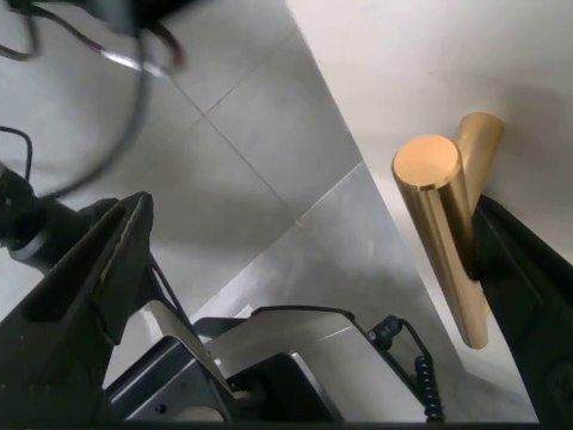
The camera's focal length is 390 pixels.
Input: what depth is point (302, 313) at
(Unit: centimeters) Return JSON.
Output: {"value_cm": 66.4}
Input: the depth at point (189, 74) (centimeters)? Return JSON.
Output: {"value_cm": 66.1}
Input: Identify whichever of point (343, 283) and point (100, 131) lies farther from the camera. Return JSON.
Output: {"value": "point (343, 283)"}
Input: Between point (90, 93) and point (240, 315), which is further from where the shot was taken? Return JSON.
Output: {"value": "point (240, 315)"}
